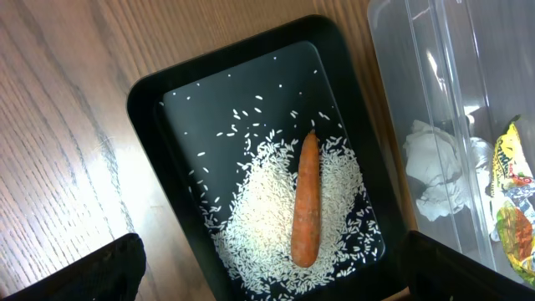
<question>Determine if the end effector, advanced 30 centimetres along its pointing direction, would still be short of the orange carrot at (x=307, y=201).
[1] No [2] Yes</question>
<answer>1</answer>
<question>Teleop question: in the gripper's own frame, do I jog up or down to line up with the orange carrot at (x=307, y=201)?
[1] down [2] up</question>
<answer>1</answer>
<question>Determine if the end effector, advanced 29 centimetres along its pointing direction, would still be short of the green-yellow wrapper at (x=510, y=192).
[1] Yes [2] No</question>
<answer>2</answer>
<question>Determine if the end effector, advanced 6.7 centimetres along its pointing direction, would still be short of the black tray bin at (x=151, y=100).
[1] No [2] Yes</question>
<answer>2</answer>
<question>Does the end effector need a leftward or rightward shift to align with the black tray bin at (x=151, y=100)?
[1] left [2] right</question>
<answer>1</answer>
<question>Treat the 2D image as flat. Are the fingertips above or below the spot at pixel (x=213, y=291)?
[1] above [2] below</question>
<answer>1</answer>
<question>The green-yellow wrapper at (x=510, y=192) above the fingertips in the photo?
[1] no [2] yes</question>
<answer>2</answer>
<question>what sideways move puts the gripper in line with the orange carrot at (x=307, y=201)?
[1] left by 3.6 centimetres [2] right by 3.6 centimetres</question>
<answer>2</answer>
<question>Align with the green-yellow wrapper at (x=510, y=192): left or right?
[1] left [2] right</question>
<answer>2</answer>
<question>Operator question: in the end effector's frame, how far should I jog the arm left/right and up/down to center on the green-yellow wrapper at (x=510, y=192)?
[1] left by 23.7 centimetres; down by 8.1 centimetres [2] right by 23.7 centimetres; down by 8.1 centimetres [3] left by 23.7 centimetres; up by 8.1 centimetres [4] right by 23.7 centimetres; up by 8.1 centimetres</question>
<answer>2</answer>
